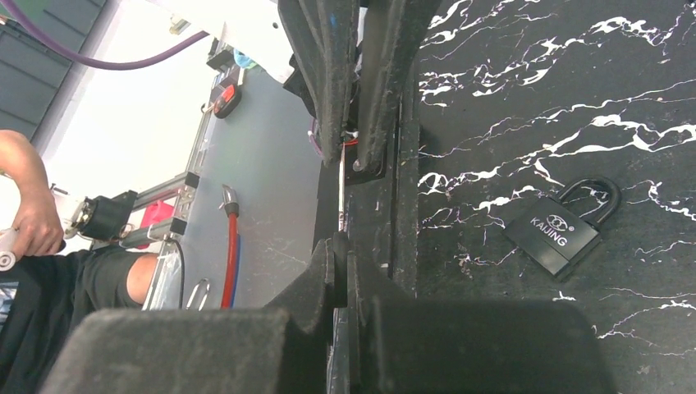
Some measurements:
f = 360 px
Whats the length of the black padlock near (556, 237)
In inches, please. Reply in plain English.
The maximum extent of the black padlock near (556, 237) is roughly 3.6 in.

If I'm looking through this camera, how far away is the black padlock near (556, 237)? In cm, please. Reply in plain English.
The black padlock near (556, 237) is at a depth of 27.5 cm.

